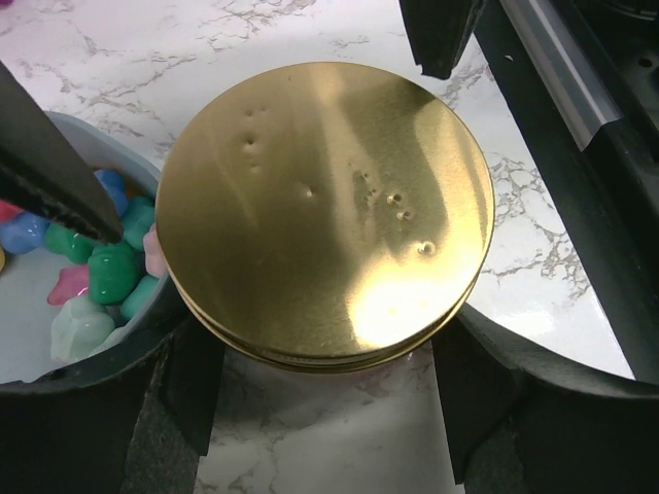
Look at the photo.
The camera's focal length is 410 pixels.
The distance from the camera to point 479,130 is 18.9 cm.
Looking through the camera, point 559,242 is about 16.4 cm away.
Point 526,384 appears at a camera distance of 7.4 cm.
A string stretched from point 559,242 to point 526,384 would measure 11.0 cm.
